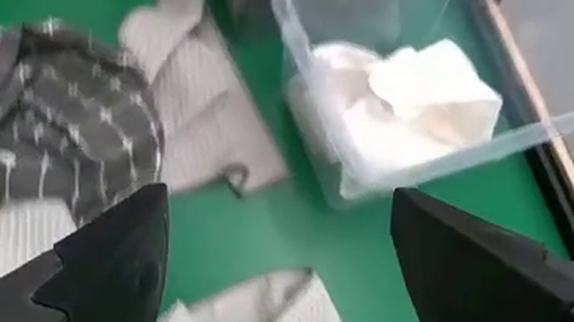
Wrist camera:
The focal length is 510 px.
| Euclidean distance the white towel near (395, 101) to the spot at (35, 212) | 30 cm. |
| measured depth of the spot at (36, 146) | 43 cm. |
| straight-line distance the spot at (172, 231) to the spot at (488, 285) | 39 cm. |
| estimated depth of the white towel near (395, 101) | 38 cm. |
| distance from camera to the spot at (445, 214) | 9 cm. |
